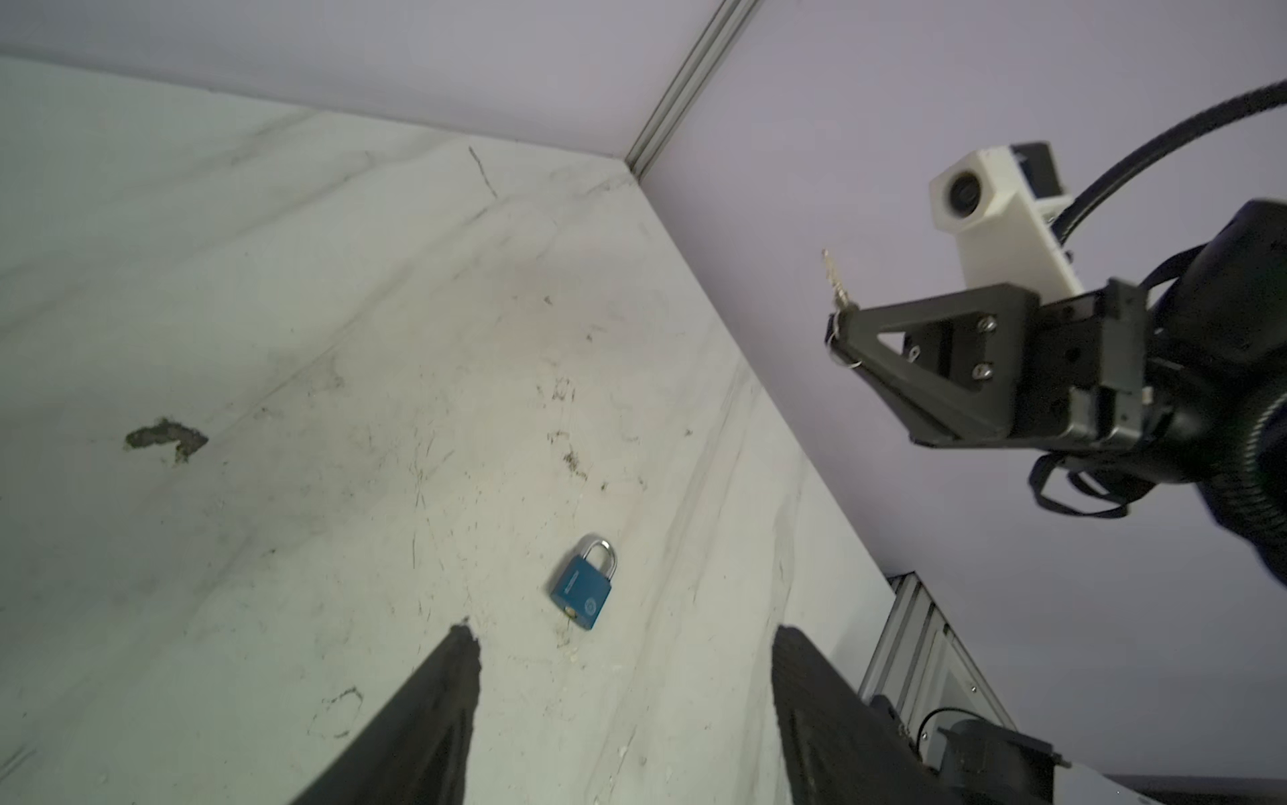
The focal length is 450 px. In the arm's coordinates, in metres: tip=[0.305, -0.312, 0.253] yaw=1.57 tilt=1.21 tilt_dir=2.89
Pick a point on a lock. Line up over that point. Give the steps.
Lock: at (583, 588)
Where the gripper would land: (394, 737)
Gap right in the image ≈ 0.102 m
Gap up in the image ≈ 0.085 m
Image right, in the arm's axes = (cos(yaw), sin(yaw)) = (cos(1.57), sin(1.57)) = (0.001, 1.000)
Image up, in the arm's axes = (-sin(yaw), cos(yaw)) = (-1.000, 0.001)
Move = gap right × image right + gap up × image up = 0.102 × (0.001, 1.000) + 0.085 × (-1.000, 0.001) = (-0.085, 0.102) m
New position = tip + move = (0.305, -0.312) + (-0.085, 0.102) = (0.220, -0.210) m
Length of the move = √((-0.085)² + 0.102²) = 0.133 m
Lined up before the move (within 0.02 m)? 0.133 ≥ 0.02, so no
